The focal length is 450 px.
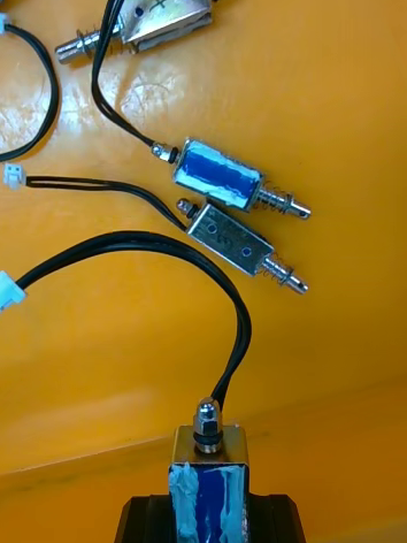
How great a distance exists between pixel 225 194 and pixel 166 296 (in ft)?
0.16

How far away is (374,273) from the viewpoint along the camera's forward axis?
0.18m

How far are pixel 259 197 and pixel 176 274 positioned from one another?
4.4 centimetres

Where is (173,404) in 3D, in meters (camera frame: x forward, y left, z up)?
(0.194, 0.013, -0.058)

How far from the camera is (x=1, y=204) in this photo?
0.563 ft

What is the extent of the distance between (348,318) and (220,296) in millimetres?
54

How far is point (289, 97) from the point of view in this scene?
0.16 m

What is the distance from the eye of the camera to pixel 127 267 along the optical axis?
0.18 metres

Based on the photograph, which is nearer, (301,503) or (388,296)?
(301,503)

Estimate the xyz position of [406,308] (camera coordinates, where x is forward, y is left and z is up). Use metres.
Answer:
(0.184, -0.084, -0.016)

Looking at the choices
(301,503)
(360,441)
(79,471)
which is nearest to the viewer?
(301,503)

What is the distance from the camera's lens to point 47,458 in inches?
7.88

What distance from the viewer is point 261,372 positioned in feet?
0.62

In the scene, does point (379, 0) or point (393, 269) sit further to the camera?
point (393, 269)

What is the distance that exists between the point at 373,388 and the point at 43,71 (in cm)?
17.9

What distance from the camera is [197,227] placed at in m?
0.16

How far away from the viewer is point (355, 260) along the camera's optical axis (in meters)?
0.18

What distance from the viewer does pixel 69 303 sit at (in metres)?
0.18

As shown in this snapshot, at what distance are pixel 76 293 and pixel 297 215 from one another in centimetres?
9.1

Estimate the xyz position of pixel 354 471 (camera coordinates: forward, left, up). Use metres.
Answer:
(0.155, -0.054, -0.071)

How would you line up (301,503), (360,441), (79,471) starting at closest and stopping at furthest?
(301,503)
(360,441)
(79,471)

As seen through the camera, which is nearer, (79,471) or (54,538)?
(54,538)

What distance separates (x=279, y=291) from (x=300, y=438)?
60 mm
